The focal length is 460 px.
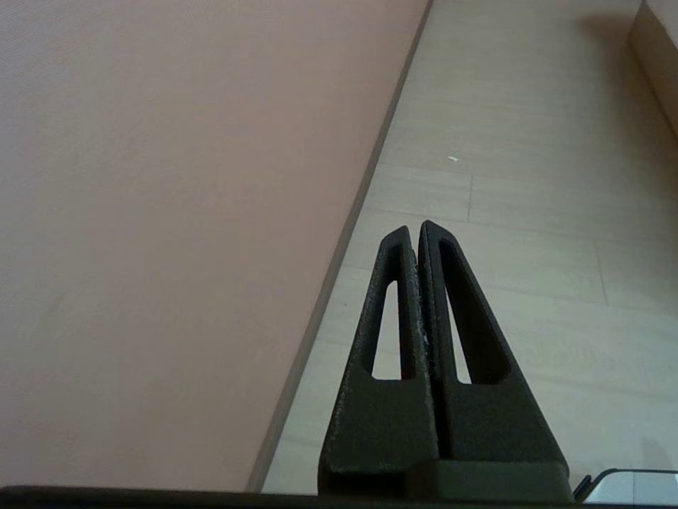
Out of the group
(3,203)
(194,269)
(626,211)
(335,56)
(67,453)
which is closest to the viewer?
(3,203)

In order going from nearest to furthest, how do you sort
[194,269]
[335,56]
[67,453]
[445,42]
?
[67,453]
[194,269]
[335,56]
[445,42]

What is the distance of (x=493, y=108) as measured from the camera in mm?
1436

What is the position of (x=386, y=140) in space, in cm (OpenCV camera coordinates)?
(13.9, -32.8, 132.7)

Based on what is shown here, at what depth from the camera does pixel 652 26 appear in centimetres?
153.4

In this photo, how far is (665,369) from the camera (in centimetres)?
78.0

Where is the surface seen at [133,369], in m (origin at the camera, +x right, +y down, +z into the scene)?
(-0.155, 0.087, 0.361)

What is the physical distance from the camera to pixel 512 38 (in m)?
1.813

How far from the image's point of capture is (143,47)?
1.050 ft

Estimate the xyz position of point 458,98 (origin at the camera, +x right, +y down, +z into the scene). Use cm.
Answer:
(39.2, -50.8, 148.6)

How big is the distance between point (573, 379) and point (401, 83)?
44.01 inches

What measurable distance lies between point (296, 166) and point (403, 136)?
0.758 metres

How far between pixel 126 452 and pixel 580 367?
740 mm

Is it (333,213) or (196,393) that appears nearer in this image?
(196,393)

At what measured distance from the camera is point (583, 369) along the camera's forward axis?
2.604ft

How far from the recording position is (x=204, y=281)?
1.480 feet

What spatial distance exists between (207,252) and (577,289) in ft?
2.561

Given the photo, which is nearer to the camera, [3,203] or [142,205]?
[3,203]

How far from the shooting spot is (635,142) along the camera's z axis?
1.277 meters

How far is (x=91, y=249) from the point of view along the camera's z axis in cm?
30.1

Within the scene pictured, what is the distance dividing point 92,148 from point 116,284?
0.305ft

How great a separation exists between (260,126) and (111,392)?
0.312 metres

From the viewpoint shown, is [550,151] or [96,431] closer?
[96,431]
